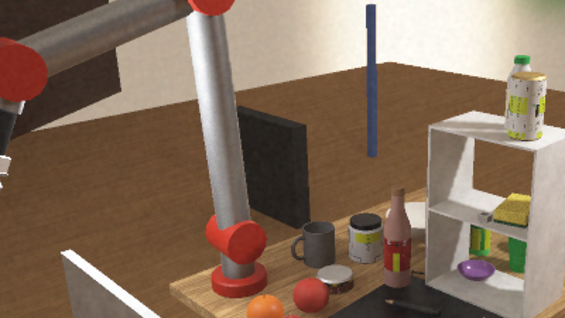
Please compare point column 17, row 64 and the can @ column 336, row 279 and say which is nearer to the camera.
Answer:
point column 17, row 64
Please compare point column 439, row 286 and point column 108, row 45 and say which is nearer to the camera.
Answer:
point column 108, row 45
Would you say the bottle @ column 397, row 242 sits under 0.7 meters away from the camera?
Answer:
nope
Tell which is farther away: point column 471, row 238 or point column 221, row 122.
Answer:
point column 471, row 238
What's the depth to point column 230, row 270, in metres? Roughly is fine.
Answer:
1.5 meters
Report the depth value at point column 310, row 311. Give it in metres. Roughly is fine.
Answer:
1.4 meters
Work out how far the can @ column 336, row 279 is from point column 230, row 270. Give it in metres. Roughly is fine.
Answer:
0.2 meters
